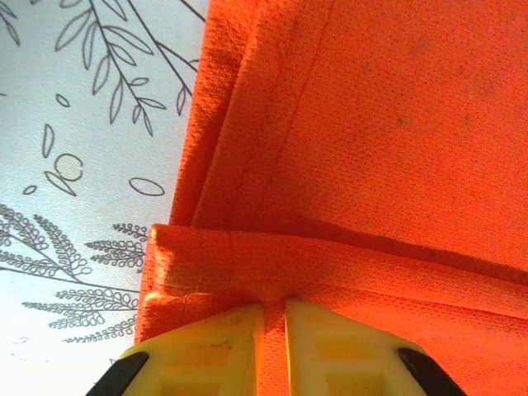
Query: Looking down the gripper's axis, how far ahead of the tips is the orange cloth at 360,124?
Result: 0.8 cm
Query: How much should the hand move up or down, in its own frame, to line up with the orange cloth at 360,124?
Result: up 5.4 cm
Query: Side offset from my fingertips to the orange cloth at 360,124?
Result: right 2.1 cm
